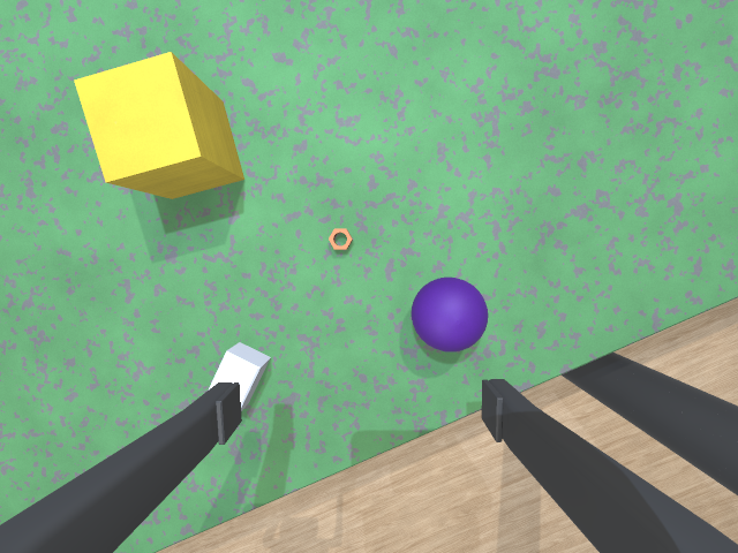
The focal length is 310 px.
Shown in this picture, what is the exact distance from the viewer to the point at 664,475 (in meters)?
0.889

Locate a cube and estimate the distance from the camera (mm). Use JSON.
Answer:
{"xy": [159, 128], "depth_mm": 149}

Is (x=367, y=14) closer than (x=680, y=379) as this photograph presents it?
Yes

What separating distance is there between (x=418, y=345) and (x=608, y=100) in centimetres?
18.9

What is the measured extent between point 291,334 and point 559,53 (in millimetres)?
240

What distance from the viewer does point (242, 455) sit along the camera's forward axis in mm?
214

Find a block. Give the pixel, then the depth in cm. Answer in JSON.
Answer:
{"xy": [241, 370], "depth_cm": 18.8}

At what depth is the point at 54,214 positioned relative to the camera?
0.204m

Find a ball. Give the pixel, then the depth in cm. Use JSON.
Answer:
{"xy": [449, 315], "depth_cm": 16.0}

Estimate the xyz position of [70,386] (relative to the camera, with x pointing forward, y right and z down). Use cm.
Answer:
(21.4, -20.4, 7.5)

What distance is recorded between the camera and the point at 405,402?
208 millimetres

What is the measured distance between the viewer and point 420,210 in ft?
0.647

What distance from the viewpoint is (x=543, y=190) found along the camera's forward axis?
0.636 feet

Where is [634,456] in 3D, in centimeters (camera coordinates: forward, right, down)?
(88.7, 75.6, 51.3)

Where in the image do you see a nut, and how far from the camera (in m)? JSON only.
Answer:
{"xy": [333, 239], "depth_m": 0.195}

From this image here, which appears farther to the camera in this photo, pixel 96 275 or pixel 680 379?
pixel 680 379

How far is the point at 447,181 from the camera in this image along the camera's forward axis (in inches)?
7.68

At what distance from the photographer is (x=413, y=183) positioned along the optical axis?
0.642 feet

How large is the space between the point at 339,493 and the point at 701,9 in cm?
112.5

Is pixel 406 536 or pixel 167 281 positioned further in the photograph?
pixel 406 536

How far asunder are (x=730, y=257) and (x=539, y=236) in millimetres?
118
